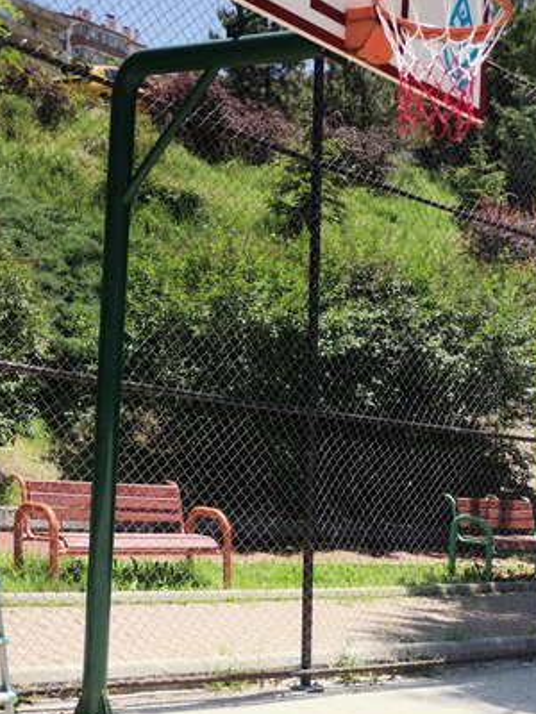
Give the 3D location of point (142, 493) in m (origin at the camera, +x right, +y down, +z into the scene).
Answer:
(-1.20, 1.31, 11.20)

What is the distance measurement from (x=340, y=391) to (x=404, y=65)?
886 centimetres

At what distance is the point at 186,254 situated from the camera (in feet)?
49.5

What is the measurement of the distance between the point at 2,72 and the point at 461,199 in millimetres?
18766

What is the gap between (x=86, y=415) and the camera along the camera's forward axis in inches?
575

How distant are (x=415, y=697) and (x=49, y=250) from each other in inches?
527

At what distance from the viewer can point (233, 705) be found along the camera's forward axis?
20.6 ft

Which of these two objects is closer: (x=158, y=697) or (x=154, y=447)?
(x=158, y=697)

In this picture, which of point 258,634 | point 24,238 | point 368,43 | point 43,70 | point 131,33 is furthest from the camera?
point 24,238

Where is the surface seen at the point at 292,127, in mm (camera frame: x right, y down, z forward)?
(485, -4599, 23591)

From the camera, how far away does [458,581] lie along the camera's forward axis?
1220 cm

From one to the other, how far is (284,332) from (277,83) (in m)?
12.4

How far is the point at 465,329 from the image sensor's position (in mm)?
15015

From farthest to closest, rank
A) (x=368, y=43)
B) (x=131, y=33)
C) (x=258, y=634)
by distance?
1. (x=258, y=634)
2. (x=131, y=33)
3. (x=368, y=43)

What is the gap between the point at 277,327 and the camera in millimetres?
13910

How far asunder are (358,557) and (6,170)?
434 inches

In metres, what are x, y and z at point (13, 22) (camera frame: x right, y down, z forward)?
(-1.61, -2.11, 7.48)

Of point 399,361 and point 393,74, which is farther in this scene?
point 399,361

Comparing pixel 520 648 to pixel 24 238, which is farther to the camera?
pixel 24 238

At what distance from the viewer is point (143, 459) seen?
14.0m

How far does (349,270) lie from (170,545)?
593 cm

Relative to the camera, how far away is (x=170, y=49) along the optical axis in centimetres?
571

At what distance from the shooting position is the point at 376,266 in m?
15.1
